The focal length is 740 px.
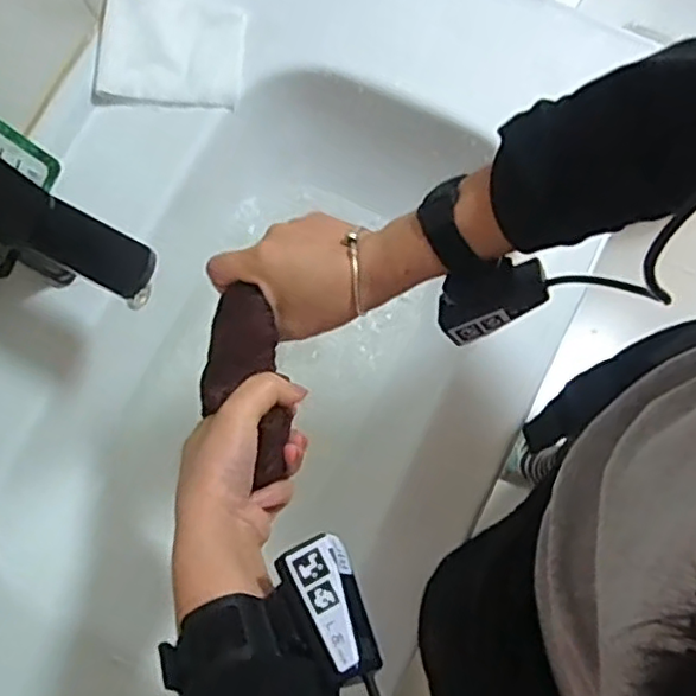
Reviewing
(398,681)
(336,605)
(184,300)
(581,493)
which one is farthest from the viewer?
(184,300)

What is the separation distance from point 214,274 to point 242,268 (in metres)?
0.026

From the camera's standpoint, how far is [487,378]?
0.587 meters

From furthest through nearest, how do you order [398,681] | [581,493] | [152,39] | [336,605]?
[152,39]
[398,681]
[581,493]
[336,605]

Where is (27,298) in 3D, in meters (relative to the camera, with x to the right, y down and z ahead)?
(-0.267, -0.042, 0.633)

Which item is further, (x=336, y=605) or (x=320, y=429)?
(x=320, y=429)

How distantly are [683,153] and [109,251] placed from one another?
1.192 ft

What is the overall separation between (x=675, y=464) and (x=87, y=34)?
61.0 centimetres

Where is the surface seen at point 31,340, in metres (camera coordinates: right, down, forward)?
(-0.262, -0.006, 0.628)

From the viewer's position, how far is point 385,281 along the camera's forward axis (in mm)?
460

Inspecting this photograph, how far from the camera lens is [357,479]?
70.8 cm

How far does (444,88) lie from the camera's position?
26.68 inches

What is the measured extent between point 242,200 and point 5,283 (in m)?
0.225

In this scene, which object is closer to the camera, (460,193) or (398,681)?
(460,193)

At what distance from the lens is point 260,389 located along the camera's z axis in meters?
0.441

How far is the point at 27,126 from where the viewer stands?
2.306ft

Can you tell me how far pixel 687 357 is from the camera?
404 mm

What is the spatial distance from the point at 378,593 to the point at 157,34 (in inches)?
20.04

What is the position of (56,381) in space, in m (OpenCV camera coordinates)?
(-0.245, 0.028, 0.635)

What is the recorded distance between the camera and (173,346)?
0.719 metres

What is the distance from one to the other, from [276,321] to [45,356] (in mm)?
253

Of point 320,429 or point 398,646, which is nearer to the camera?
point 398,646

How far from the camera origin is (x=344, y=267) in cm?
46.5
